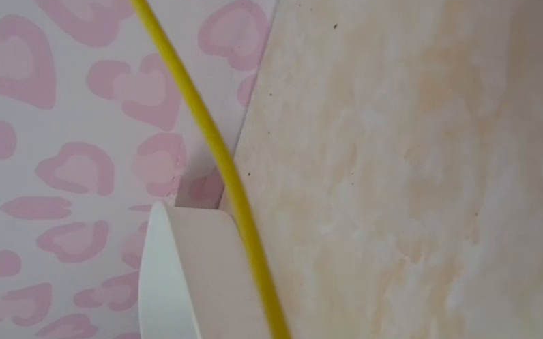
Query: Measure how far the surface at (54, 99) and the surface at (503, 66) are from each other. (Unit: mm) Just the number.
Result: 342
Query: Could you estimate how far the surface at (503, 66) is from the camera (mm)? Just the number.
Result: 177
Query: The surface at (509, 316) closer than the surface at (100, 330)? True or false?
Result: true
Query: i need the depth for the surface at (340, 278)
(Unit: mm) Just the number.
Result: 276
